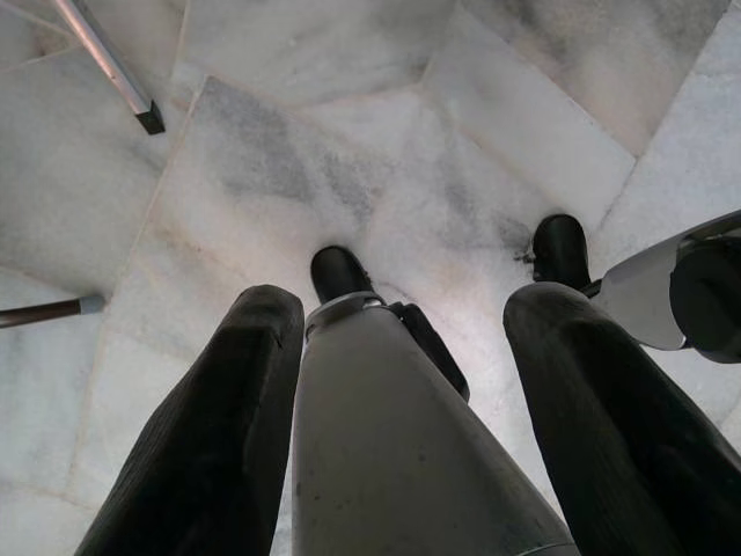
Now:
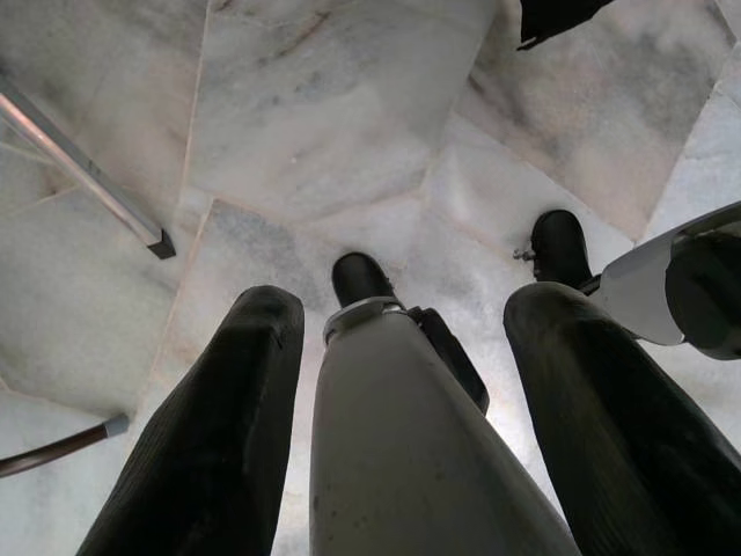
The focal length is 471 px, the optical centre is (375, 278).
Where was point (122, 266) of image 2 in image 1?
[108, 139]
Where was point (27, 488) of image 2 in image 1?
out of view
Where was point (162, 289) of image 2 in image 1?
[148, 166]
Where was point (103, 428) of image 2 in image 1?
[77, 304]
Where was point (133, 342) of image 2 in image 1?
[115, 220]
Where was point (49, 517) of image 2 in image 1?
[17, 395]
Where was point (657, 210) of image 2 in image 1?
[661, 126]
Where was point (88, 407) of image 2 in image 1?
[64, 284]
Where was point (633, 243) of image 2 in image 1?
[635, 159]
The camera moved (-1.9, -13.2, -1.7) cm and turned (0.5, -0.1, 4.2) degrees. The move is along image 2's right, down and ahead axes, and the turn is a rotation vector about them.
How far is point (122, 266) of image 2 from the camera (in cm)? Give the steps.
In image 1: (108, 139)
Lens distortion: small
With the camera's turn undone = (108, 139) rotated by (-0.5, 0.1, -4.2) degrees = (100, 163)
Parallax in y = 163 − 266 = -103 px
Pixels from centre = 163 − 278 = -115 px
Depth = (focal length × move down − pixels from centre × move ahead) / parallax = (471 × (-13.2) − (-115) × (-1.7)) / (-103) = (-6217.2 − 195.5) / (-103) = -6412.7 / (-103) = 62.3 cm
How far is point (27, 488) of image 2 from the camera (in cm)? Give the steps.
In image 1: out of view, so can't triangulate
Estimated depth ≈ 64.3 cm
